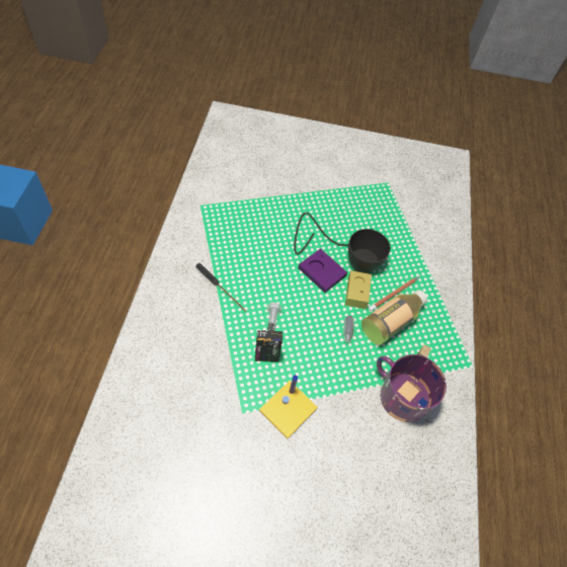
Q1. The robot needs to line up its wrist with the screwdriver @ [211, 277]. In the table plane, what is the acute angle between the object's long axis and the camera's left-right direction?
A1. 45°

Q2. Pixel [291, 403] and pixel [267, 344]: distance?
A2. 112mm

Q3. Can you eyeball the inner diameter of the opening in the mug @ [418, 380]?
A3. 94mm

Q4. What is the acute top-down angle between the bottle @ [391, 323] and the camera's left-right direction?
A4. 38°

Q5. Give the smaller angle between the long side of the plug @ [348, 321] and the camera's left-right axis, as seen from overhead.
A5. 82°

